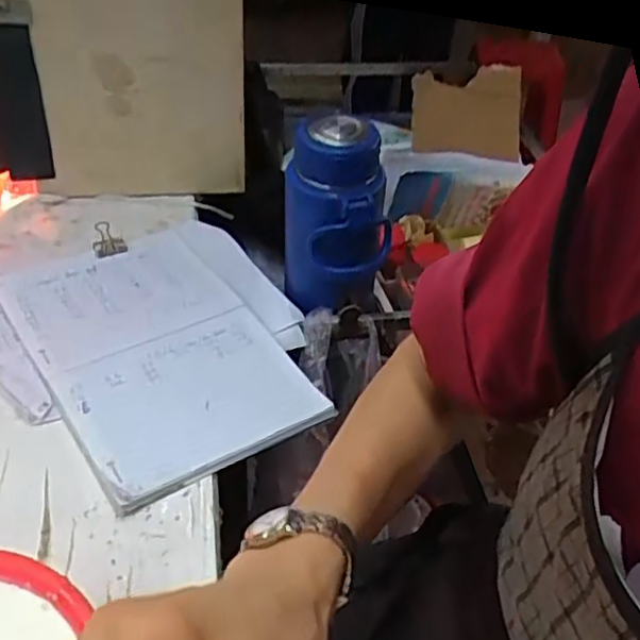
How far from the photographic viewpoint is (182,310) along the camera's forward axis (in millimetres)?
680

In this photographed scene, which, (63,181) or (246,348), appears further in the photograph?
(63,181)

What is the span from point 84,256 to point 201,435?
0.905 ft

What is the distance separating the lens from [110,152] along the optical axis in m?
0.735

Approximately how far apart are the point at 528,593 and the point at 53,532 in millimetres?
348

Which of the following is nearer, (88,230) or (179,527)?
(179,527)

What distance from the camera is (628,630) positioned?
8.77 inches

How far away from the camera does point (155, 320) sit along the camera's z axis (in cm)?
66.6

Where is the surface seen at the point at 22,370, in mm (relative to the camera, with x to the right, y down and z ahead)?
(-264, 45, 609)

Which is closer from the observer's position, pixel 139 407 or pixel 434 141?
pixel 139 407

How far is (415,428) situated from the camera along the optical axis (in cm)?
39.3

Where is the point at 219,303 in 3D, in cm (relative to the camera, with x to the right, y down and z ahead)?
(-10.2, -1.7, 69.6)

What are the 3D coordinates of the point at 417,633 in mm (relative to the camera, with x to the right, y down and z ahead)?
(70, 226, 495)

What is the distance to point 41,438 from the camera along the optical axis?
55.7cm

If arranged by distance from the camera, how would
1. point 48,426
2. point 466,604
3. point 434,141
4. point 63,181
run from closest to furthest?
1. point 466,604
2. point 48,426
3. point 63,181
4. point 434,141

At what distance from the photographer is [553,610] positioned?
282 mm

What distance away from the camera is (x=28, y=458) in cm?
53.9

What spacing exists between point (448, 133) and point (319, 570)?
735 mm

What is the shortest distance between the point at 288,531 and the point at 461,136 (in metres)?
0.734

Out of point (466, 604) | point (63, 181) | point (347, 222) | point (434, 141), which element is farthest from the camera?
point (434, 141)

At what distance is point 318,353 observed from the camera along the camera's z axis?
2.279 ft

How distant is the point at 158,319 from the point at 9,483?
0.205 metres

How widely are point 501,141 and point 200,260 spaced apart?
0.478 meters
